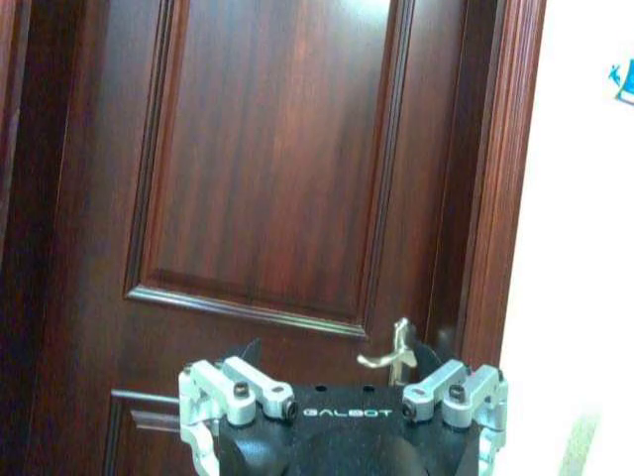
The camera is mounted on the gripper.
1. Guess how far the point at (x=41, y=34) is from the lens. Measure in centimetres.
roughly 44.8 cm
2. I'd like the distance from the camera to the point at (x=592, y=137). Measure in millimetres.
roughly 584 mm
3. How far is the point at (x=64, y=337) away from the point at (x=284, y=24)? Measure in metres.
roughly 0.549 m
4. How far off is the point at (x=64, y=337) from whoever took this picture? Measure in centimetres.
roughly 52.2 cm
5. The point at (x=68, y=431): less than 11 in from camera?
nope
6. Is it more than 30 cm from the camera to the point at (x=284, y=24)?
yep
